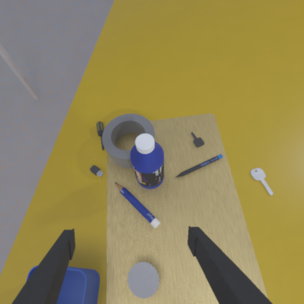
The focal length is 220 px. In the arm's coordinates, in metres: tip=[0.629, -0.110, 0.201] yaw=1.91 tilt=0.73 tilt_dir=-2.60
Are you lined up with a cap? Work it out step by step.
Cap: pixel (143, 280)
Where the gripper would land if it went straight down: (150, 254)
Gap right in the picture: about -0.014 m
Gap up in the picture: about -0.040 m
Picture right, in the arm's axes = (cos(yaw), sin(yaw)) = (cos(1.91), sin(1.91)) = (-0.333, 0.943)
Picture up, in the arm's axes = (-sin(yaw), cos(yaw)) = (-0.943, -0.333)
Move = gap right * picture right + gap up * picture up = -0.014 * (-0.333, 0.943) + (-0.040) * (-0.943, -0.333) = (0.042, 0.000) m
New position = tip + move = (0.629, -0.110) + (0.042, 0.000) = (0.671, -0.110) m
Length of the move = sqrt(0.042^2 + 0.000^2) = 0.042 m
Lined up (within 0.02 m)? 0.042 >= 0.02, so no
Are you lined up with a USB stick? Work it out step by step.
USB stick: pixel (96, 171)
Where the gripper would land if it went straight down: (150, 254)
Gap right in the picture: about -0.105 m
Gap up in the picture: about 0.171 m
Picture right, in the arm's axes = (cos(yaw), sin(yaw)) = (cos(1.91), sin(1.91)) = (-0.333, 0.943)
Picture up, in the arm's axes = (-sin(yaw), cos(yaw)) = (-0.943, -0.333)
Move = gap right * picture right + gap up * picture up = -0.105 * (-0.333, 0.943) + 0.171 * (-0.943, -0.333) = (-0.126, -0.156) m
New position = tip + move = (0.629, -0.110) + (-0.126, -0.156) = (0.503, -0.266) m
Length of the move = sqrt((-0.126)^2 + (-0.156)^2) = 0.201 m
Lined up (within 0.02 m)? 0.201 >= 0.02, so no
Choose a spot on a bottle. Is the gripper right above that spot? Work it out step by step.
Bottle: pixel (147, 161)
Where the gripper would land if it went straight down: (150, 254)
Gap right in the picture: about 0.013 m
Gap up in the picture: about 0.132 m
Picture right, in the arm's axes = (cos(yaw), sin(yaw)) = (cos(1.91), sin(1.91)) = (-0.333, 0.943)
Picture up, in the arm's axes = (-sin(yaw), cos(yaw)) = (-0.943, -0.333)
Move = gap right * picture right + gap up * picture up = 0.013 * (-0.333, 0.943) + 0.132 * (-0.943, -0.333) = (-0.129, -0.032) m
New position = tip + move = (0.629, -0.110) + (-0.129, -0.032) = (0.500, -0.142) m
Length of the move = sqrt((-0.129)^2 + (-0.032)^2) = 0.133 m
Lined up (within 0.02 m)? 0.133 >= 0.02, so no
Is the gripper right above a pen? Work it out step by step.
Pen: pixel (200, 165)
Where the gripper would land if it went straight down: (150, 254)
Gap right in the picture: about 0.118 m
Gap up in the picture: about 0.163 m
Picture right, in the arm's axes = (cos(yaw), sin(yaw)) = (cos(1.91), sin(1.91)) = (-0.333, 0.943)
Picture up, in the arm's axes = (-sin(yaw), cos(yaw)) = (-0.943, -0.333)
Move = gap right * picture right + gap up * picture up = 0.118 * (-0.333, 0.943) + 0.163 * (-0.943, -0.333) = (-0.193, 0.057) m
New position = tip + move = (0.629, -0.110) + (-0.193, 0.057) = (0.436, -0.053) m
Length of the move = sqrt((-0.193)^2 + 0.057^2) = 0.201 m
Lined up (within 0.02 m)? 0.201 >= 0.02, so no
